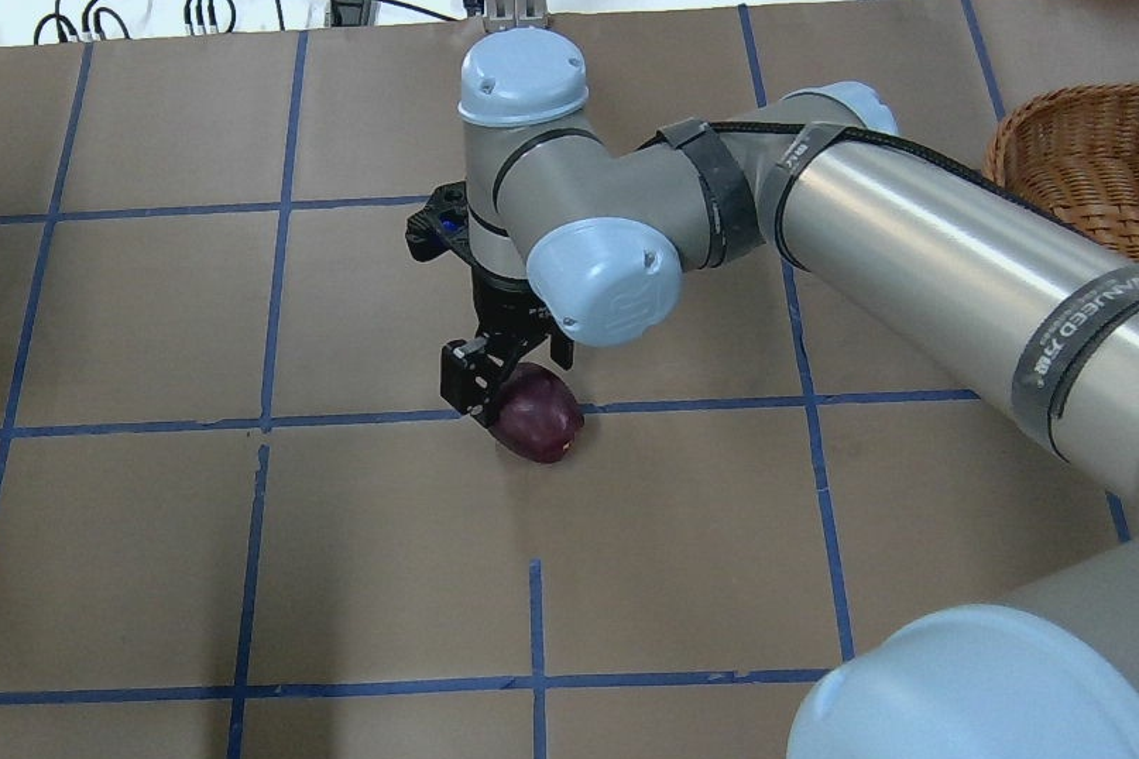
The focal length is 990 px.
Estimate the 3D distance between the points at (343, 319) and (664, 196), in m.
0.472
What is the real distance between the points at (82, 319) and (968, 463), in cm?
82.2
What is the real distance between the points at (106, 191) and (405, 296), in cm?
34.4
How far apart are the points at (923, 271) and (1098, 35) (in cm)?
81.5
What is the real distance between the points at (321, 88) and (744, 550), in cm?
65.0
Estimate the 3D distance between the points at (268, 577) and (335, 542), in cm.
6.2
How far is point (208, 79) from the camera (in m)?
1.073
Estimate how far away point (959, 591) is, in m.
0.798
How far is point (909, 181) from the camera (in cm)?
46.0
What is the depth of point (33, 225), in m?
0.997
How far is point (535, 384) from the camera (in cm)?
81.5
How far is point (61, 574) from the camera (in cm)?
84.2
